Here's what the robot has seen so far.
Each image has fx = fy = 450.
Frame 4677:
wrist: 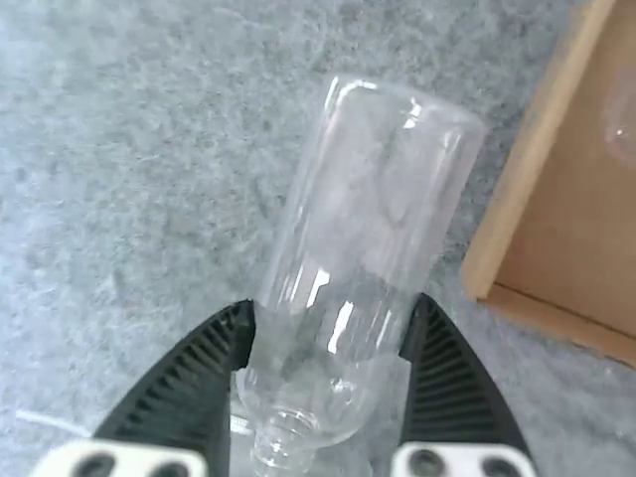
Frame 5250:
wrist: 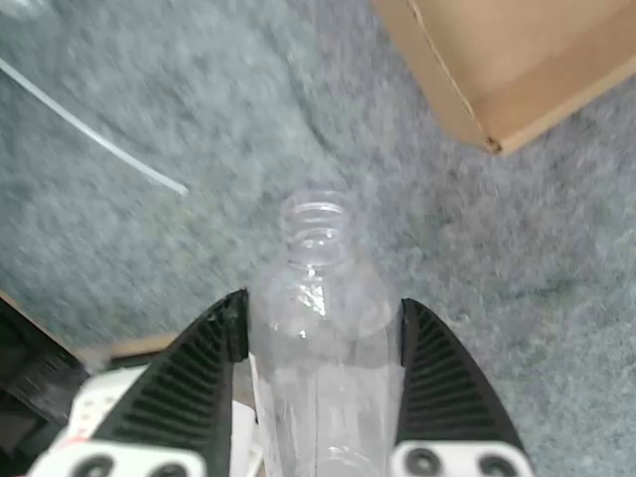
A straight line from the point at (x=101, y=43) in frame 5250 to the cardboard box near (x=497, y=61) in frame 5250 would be 0.167 meters long.
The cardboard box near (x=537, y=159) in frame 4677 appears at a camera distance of 0.127 meters.
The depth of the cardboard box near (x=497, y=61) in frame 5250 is 0.193 meters.
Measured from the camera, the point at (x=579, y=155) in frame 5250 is 0.209 meters away.
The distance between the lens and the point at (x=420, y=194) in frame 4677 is 0.138 meters.
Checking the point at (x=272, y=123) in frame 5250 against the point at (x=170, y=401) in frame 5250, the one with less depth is the point at (x=170, y=401) in frame 5250.
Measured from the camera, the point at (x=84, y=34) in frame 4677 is 0.228 meters away.
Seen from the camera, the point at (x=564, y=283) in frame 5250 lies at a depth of 0.228 meters.
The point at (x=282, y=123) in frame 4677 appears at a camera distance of 0.204 meters.
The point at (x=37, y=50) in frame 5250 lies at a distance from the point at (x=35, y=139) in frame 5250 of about 0.037 meters.
